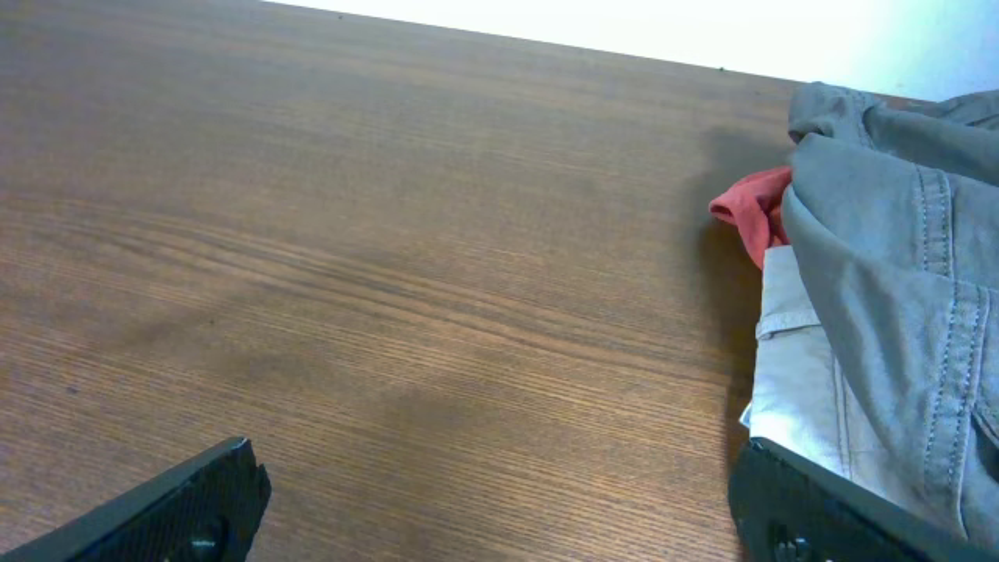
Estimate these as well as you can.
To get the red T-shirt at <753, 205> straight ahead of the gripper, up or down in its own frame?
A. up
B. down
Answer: B
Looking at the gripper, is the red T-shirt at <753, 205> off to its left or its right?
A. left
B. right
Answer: B
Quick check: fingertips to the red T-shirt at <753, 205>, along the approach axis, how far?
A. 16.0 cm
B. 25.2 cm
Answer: B
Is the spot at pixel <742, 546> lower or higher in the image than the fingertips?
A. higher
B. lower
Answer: B
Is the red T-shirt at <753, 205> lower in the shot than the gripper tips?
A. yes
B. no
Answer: B
